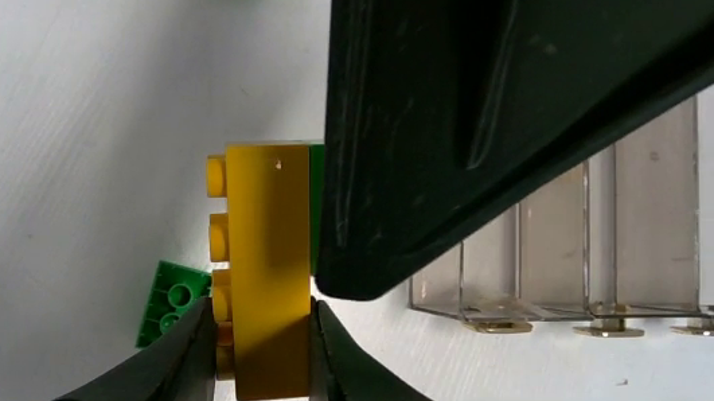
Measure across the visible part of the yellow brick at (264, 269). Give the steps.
True span ≈ 6.4 cm
Endpoints: (264, 144), (264, 400)
Span in the image = 400 - 144 = 256 px
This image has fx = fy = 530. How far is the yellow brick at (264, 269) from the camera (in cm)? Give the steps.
Distance = focal length * true span / span in the image = 530 * 6.4 / 256 = 13.2 cm
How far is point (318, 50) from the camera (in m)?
0.32
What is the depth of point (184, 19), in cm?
30.5
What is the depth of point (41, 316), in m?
0.28
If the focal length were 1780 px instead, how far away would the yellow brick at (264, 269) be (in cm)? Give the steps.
Distance = focal length * true span / span in the image = 1780 * 6.4 / 256 = 44.5 cm
